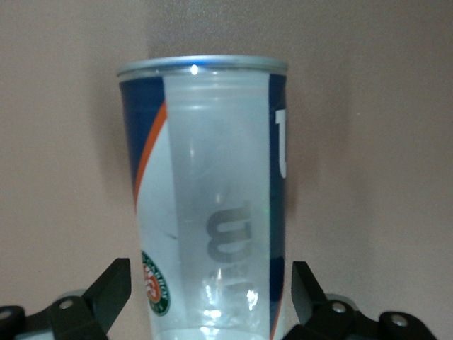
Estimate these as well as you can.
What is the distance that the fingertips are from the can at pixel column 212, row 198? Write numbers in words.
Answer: Eight centimetres.
